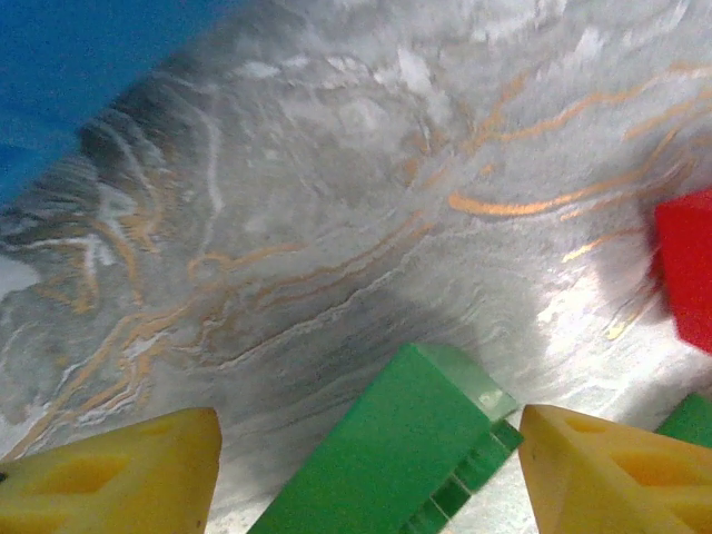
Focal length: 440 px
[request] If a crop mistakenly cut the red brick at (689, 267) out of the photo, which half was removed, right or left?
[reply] Right.
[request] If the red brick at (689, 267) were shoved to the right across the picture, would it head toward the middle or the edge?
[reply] The edge.
